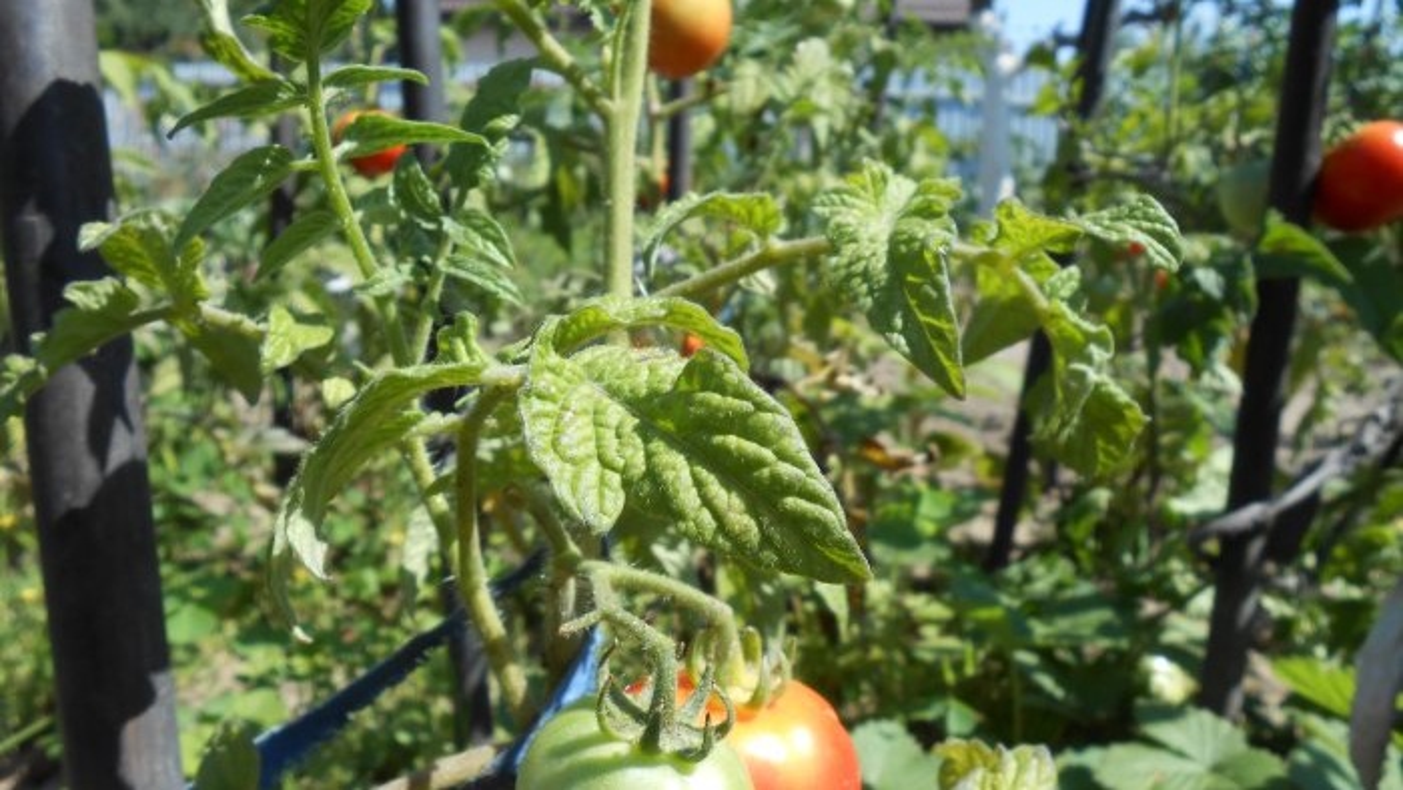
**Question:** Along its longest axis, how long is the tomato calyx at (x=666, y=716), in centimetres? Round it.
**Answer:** In the real world, the longest dimension of the tomato calyx at (x=666, y=716) is about 3 centimetres.

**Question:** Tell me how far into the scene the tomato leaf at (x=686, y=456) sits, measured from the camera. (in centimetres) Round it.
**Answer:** The camera is separated from the tomato leaf at (x=686, y=456) by 40 centimetres.

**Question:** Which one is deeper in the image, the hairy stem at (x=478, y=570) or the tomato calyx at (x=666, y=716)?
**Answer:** Seen from the camera, of the tomato calyx at (x=666, y=716) and the hairy stem at (x=478, y=570) the further one is the hairy stem.

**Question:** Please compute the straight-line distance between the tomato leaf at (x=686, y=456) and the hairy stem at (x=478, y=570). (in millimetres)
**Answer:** The tomato leaf at (x=686, y=456) and the hairy stem at (x=478, y=570) are 143 millimetres apart.

